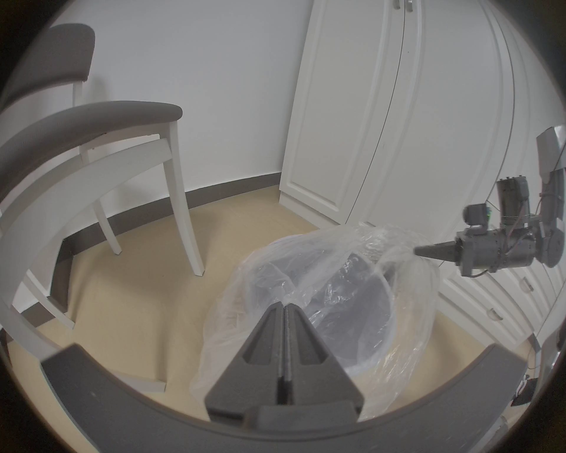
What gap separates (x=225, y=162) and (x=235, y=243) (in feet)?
1.411

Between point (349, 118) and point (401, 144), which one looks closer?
point (401, 144)

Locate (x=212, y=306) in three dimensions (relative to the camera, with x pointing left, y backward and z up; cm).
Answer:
(18.6, -35.4, -21.1)

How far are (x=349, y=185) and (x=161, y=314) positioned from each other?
73.9 cm

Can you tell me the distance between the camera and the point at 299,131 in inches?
23.64

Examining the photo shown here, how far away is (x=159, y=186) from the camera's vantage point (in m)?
0.532

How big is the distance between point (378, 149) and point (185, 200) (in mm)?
582

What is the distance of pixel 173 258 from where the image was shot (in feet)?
1.477

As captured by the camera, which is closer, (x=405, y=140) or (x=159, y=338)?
(x=159, y=338)

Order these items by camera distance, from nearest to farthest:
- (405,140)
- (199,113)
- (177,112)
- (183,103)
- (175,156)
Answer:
1. (177,112)
2. (175,156)
3. (405,140)
4. (183,103)
5. (199,113)

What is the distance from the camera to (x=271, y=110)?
0.712 m

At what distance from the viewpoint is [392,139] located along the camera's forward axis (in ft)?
1.235

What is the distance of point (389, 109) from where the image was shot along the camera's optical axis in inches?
13.41

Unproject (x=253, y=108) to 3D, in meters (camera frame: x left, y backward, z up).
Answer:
(0.144, -0.644, 0.597)

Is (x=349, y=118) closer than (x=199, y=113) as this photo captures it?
Yes

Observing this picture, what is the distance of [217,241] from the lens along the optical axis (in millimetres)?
557

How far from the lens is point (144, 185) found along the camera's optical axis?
0.477 meters

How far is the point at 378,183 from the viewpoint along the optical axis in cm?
46.4

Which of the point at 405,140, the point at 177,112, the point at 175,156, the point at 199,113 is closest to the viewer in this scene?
the point at 177,112

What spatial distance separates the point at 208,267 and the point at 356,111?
28.68 inches

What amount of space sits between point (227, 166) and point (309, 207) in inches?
18.58

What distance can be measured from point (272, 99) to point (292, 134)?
11.37 inches

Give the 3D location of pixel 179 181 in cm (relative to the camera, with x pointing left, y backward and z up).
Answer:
(20.6, -26.3, 9.2)
